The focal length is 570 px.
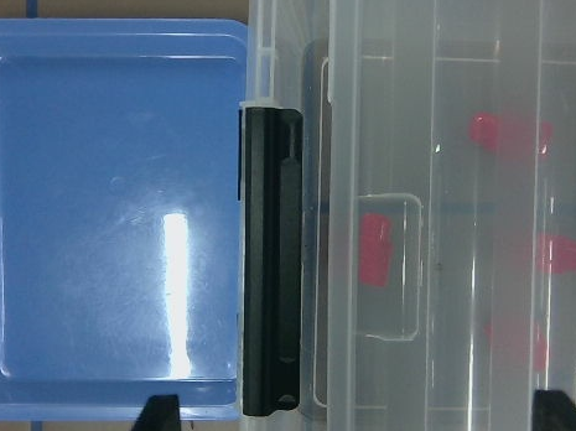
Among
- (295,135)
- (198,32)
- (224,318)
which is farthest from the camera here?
(224,318)

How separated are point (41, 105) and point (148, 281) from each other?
6.92 inches

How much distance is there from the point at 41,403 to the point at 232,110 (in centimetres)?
29.6

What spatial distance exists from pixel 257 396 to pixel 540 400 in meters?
0.22

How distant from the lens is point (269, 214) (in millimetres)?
327

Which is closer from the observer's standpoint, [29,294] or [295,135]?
[295,135]

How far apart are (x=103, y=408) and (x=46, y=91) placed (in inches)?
10.78

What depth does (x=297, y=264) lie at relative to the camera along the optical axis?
333mm

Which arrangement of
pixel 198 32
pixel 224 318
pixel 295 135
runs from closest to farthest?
pixel 295 135, pixel 198 32, pixel 224 318

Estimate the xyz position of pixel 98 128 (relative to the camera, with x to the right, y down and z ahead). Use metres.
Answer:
(-0.162, -0.075, 0.495)

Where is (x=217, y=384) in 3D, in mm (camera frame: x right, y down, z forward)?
(-61, 148, 509)

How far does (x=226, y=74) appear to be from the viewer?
488 mm

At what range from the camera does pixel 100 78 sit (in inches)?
19.34

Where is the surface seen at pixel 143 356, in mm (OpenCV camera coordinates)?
(-126, 122, 510)

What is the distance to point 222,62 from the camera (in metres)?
0.49

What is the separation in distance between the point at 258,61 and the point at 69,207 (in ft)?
0.85

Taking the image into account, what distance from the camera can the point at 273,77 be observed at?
323mm

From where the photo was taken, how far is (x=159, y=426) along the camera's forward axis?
0.13 metres

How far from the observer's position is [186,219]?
0.50 metres

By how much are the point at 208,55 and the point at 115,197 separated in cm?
14.6

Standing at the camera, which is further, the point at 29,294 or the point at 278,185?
the point at 29,294

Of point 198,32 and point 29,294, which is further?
point 29,294

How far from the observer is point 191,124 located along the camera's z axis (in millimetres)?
493
